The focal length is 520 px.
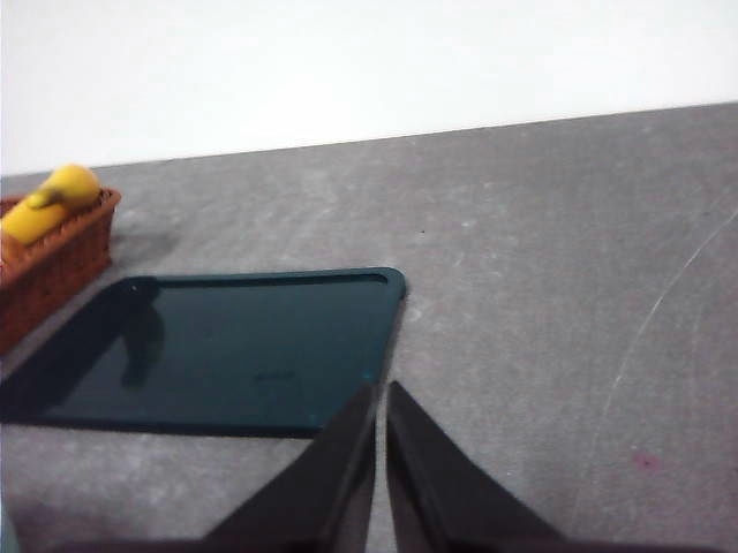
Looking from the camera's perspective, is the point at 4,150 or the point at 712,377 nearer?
the point at 712,377

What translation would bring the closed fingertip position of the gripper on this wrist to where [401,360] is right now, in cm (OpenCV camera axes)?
(1.4, 2.3, 20.0)

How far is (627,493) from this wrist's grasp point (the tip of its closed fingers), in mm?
161

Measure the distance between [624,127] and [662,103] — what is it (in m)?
0.068

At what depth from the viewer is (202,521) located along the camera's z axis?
249 mm

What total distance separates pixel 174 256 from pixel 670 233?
43.0cm

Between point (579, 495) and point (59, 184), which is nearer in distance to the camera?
point (579, 495)

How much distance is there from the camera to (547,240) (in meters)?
0.415

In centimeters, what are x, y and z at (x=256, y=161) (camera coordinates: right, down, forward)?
(-16.8, -15.6, 71.8)

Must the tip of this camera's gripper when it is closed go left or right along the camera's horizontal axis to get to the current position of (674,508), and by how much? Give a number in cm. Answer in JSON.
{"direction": "right", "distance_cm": 12.2}

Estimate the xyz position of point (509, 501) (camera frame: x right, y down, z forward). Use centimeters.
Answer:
(1.9, 3.2, 7.4)

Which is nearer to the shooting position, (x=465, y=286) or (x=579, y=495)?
(x=579, y=495)

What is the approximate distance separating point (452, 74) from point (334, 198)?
0.233m

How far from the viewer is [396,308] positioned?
0.362 meters

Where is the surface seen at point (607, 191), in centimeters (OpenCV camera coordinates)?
(20.5, -7.5, 46.9)

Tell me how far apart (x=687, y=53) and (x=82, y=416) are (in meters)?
0.681

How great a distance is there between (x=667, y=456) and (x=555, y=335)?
9.6 centimetres

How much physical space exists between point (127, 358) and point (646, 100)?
0.616 m

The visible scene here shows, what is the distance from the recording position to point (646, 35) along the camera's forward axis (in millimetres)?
584

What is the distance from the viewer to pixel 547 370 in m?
0.295

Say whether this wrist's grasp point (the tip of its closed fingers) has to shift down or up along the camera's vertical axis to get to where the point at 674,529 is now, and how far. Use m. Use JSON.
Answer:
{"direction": "down", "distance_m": 0.073}

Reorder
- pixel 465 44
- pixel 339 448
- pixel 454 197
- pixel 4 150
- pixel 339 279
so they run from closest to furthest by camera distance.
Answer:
1. pixel 339 448
2. pixel 339 279
3. pixel 454 197
4. pixel 465 44
5. pixel 4 150

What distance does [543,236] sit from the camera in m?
0.421

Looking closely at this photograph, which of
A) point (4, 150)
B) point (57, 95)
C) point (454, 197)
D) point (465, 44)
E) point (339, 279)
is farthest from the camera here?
point (4, 150)

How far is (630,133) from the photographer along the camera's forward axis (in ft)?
1.906

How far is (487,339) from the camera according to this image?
326 mm

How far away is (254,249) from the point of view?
19.26 inches
